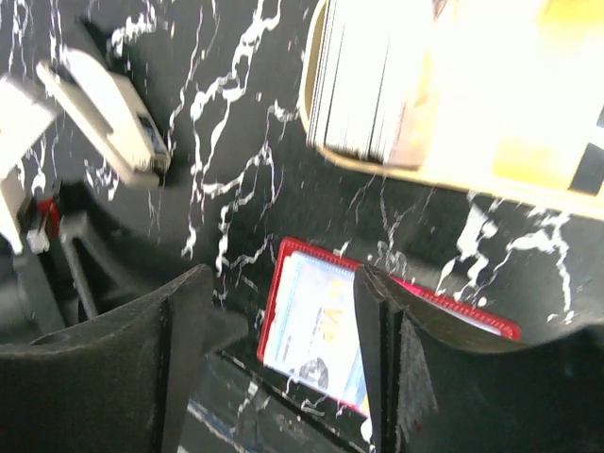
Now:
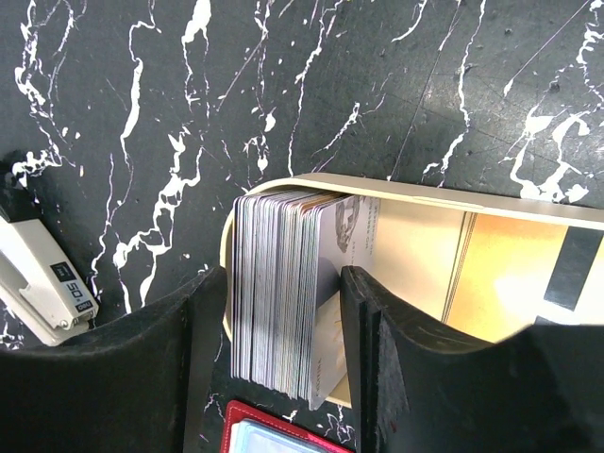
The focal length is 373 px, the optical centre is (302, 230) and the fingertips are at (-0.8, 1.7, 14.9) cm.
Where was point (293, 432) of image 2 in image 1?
[342, 263]
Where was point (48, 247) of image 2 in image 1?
[135, 100]
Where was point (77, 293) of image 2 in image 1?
[156, 140]
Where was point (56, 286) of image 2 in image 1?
[139, 128]
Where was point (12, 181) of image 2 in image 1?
[111, 49]
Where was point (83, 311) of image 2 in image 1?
[159, 155]
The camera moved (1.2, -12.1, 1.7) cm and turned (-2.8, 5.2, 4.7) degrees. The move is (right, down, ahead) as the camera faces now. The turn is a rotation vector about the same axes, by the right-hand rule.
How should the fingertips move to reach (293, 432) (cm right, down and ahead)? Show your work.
Same point in image 1: (342, 263)
Lens distortion: small
Without the rotation = (342, 263) rotated by (2.8, -5.2, -4.7) degrees = (310, 243)
Shift in y = 243 − 432 = -189 px
Pixels from centre = 243 − 230 = 13 px
Depth = (focal length × move down − pixels from centre × move ahead) ÷ shift = (373 × (-12.1) − 13 × 1.7) ÷ (-189) = (-4513.3 − 22.1) ÷ (-189) = -4535.4 ÷ (-189) = 24.0 cm
Right of the camera ≈ -0.6 cm
Down from the camera ≈ 13.2 cm
From the fingertips = (right, down, depth) − fingertips = (-0.6, 13.2, 24.0) − (-0.8, 1.7, 14.9) = (0.2, 11.5, 9.1) cm
Would the fingertips close on that exact spot? no
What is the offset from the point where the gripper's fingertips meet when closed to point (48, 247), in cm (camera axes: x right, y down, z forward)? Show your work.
Same point in image 1: (135, 100)
Lens distortion: small
Without the rotation = (135, 100) rotated by (2.8, -5.2, -4.7) degrees = (77, 89)
Shift in y = 89 − 247 = -158 px
Pixels from centre = 89 − 230 = -141 px
Depth = (focal length × move down − pixels from centre × move ahead) ÷ shift = (373 × (-12.1) − (-141) × 1.7) ÷ (-158) = (-4513.3 − (-239.7)) ÷ (-158) = -4273.6 ÷ (-158) = 27.0 cm
Right of the camera ≈ -18.7 cm
Down from the camera ≈ 1.3 cm
From the fingertips = (right, down, depth) − fingertips = (-18.7, 1.3, 27.0) − (-0.8, 1.7, 14.9) = (-17.9, -0.4, 12.1) cm
Would the fingertips close on that exact spot? no
